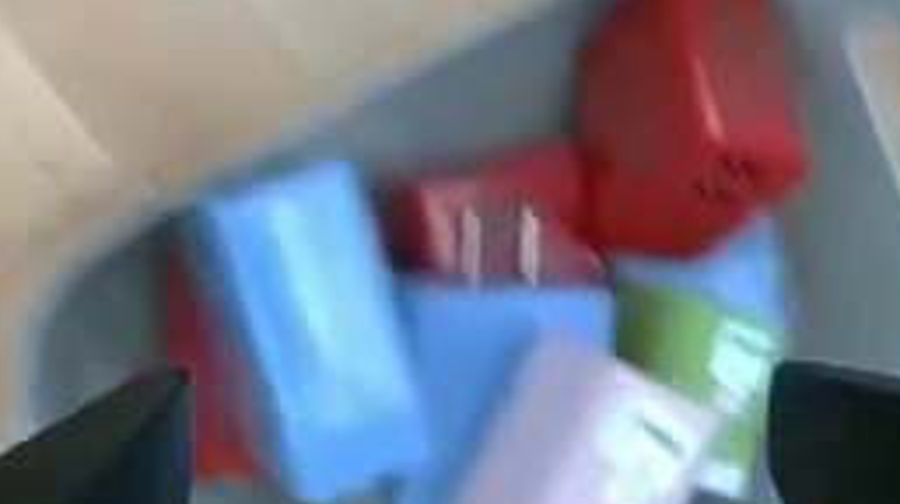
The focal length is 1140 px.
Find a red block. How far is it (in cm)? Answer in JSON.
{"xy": [691, 138], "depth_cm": 23.5}
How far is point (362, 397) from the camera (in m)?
0.212
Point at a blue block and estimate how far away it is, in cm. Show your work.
Pixel: (278, 236)
Edges: (261, 179), (366, 492)
Apparent span = sqrt((366 - 261)^2 + (492 - 179)^2) = 330 px
True span ≈ 6.1 cm
Distance from the camera = focal length * true span / apparent span = 1140 * 6.1 / 330 = 21.1 cm
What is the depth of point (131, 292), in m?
0.255
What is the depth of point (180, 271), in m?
0.231
